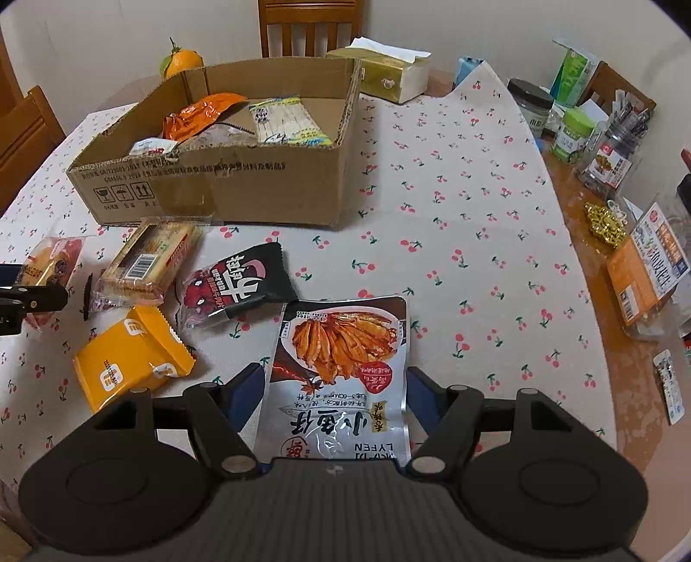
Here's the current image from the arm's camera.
Distance of the silver fish pouch at (343, 376) from the lens?
A. 90.5 centimeters B. 27.1 centimeters C. 14.8 centimeters D. 49.5 centimeters

C.

Distance of pixel (568, 379) from the lens?
A. 9.8 centimeters B. 19.2 centimeters

B.

Distance of the yellow packet at (130, 363) from the lens?
A. 4.1 centimeters B. 2.0 centimeters C. 16.7 centimeters D. 8.3 centimeters

C.

Distance of pixel (316, 23) from the lens?
A. 717.6 centimeters B. 174.1 centimeters C. 85.8 centimeters D. 353.5 centimeters

C.

Distance of pixel (545, 331) from the lens?
A. 38.6 centimeters B. 70.0 centimeters C. 21.3 centimeters

C.

Distance of pixel (103, 174) from the lens?
A. 9.2 centimeters B. 30.6 centimeters C. 13.7 centimeters D. 20.5 centimeters

D.

